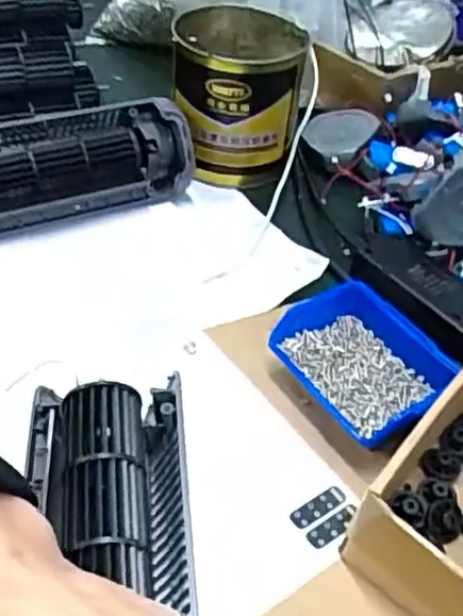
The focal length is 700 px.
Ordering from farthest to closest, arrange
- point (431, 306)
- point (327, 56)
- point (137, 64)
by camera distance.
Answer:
point (137, 64)
point (327, 56)
point (431, 306)

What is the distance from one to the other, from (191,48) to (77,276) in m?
0.209

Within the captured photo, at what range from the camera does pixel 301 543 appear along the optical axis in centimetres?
40.3

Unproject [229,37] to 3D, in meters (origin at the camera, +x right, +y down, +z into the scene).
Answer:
(-0.002, -0.246, 0.643)

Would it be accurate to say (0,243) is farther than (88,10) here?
No

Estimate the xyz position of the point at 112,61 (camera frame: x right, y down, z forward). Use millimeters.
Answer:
(-130, -269, 771)

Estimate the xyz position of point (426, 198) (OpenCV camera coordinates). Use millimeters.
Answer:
(158, -89, 568)

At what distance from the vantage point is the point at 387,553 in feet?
1.211

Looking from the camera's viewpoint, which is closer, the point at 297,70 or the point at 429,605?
the point at 429,605

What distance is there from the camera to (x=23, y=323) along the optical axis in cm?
60.5

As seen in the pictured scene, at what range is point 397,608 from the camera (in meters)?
0.378

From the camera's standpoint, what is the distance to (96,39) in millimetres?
780

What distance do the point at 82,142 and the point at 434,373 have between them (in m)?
0.328

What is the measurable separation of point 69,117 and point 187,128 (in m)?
0.097

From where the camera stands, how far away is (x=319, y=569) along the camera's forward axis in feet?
1.296

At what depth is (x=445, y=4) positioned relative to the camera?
2.491 ft

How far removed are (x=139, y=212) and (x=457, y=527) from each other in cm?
35.2

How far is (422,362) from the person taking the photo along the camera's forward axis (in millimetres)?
469

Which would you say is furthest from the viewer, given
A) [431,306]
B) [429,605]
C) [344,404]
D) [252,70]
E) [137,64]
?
[137,64]

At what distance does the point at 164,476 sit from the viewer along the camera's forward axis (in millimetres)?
408

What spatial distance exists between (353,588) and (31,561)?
0.653 feet

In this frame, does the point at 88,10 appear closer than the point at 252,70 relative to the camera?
No

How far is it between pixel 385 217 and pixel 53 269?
28.3 centimetres
